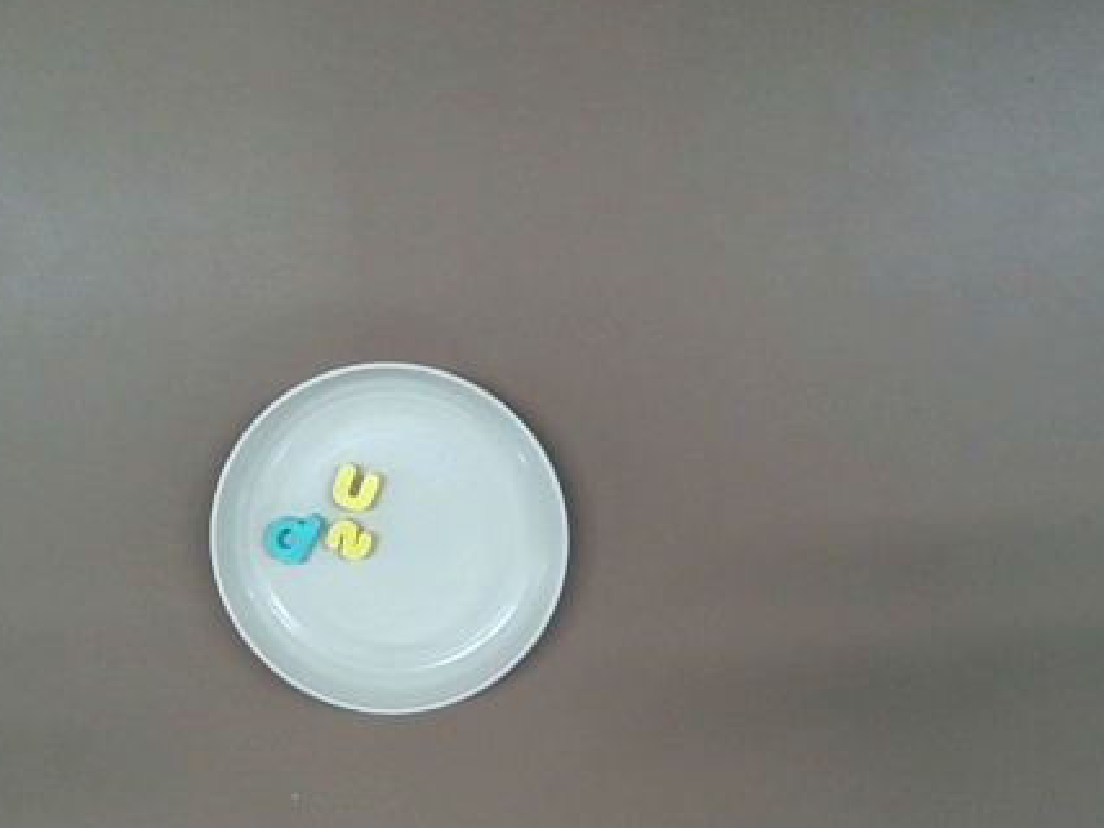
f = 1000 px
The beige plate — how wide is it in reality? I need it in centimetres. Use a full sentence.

The beige plate is approximately 19.9 centimeters in width.

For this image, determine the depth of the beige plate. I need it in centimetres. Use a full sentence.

From the viewpoint of this photo, the beige plate is 57.9 centimeters away.

